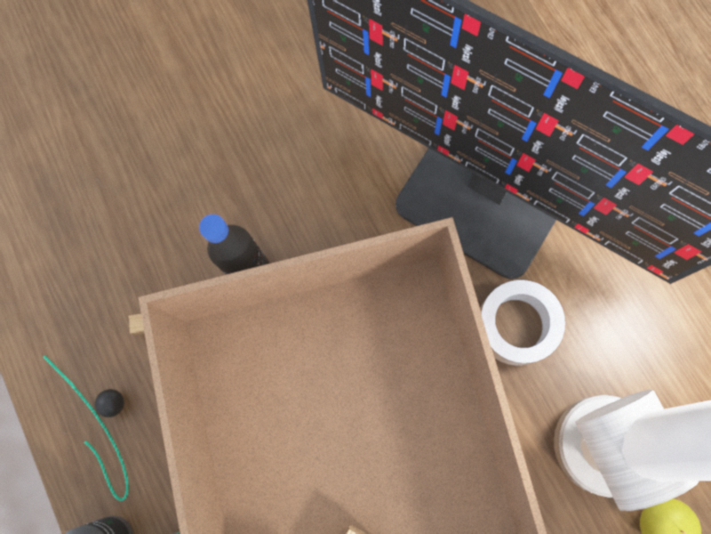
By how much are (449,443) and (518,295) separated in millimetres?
228

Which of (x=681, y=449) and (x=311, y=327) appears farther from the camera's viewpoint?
(x=311, y=327)

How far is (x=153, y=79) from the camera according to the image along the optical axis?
1.074 m

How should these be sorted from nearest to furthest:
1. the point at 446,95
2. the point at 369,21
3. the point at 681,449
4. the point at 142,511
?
the point at 681,449, the point at 369,21, the point at 446,95, the point at 142,511

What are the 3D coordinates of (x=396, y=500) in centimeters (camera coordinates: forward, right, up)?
(91.3, 5.7, -32.0)

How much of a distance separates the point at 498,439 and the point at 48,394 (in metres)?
0.640

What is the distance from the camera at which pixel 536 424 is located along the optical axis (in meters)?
0.930

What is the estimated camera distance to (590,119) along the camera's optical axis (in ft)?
2.110

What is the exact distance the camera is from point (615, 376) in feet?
3.085

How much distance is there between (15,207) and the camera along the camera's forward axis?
1034mm

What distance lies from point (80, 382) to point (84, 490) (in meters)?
0.152

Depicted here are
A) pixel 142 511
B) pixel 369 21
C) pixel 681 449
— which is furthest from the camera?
pixel 142 511

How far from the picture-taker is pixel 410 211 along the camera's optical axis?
3.268ft

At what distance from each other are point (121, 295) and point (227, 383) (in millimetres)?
211

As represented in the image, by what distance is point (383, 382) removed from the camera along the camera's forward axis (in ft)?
3.113

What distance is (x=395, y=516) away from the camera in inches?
35.75

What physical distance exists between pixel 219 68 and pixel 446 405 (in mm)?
635

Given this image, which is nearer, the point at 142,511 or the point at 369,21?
the point at 369,21

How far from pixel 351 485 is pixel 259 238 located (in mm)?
383

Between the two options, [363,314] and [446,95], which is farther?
[363,314]

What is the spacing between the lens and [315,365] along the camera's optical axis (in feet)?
3.144

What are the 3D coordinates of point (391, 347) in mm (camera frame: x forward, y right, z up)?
(959, 52, -116)

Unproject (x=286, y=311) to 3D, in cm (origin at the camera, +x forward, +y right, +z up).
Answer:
(97.7, -10.1, -6.6)
